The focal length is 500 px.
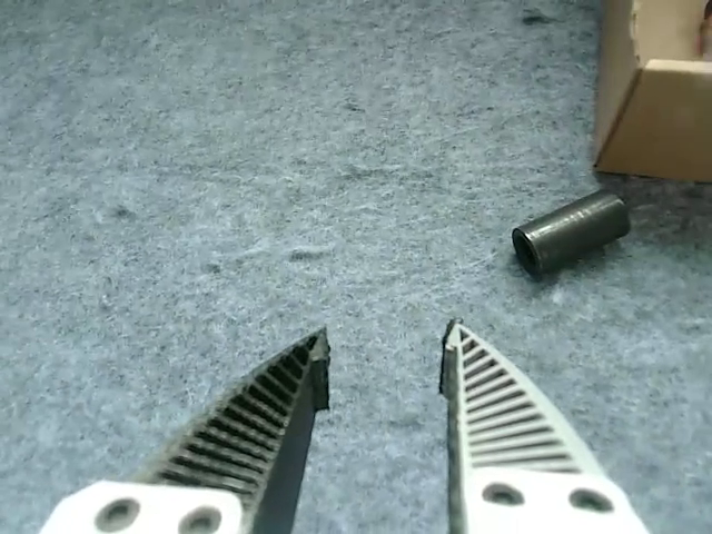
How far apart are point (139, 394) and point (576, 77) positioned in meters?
0.21

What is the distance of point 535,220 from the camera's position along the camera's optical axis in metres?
0.17

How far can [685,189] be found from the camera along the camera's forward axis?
0.18 meters

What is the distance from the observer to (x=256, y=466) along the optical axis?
8.7 centimetres

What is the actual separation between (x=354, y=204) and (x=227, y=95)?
0.09 m

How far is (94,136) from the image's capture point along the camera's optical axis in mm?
241

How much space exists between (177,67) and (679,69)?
21.6cm

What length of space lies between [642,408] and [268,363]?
11.6 centimetres

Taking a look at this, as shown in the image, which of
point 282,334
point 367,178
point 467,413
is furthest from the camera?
point 367,178

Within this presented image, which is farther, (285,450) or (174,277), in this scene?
(174,277)

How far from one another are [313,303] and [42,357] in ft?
0.35

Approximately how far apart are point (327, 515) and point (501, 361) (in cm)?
8.3

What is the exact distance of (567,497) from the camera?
0.07m

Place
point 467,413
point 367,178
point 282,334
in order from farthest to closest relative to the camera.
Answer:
point 367,178 > point 282,334 > point 467,413

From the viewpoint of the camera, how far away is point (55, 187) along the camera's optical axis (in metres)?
0.23

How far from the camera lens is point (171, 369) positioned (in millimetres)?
184

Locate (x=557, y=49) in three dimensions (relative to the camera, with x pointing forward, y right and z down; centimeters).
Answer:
(21.7, 8.7, -9.3)

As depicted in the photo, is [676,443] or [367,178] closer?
[676,443]

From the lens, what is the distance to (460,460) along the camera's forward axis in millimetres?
84

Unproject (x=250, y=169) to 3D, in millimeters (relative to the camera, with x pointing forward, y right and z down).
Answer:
(217, -45, -42)

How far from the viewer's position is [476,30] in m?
0.23

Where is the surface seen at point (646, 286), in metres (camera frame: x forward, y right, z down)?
(0.168, 0.097, 0.007)
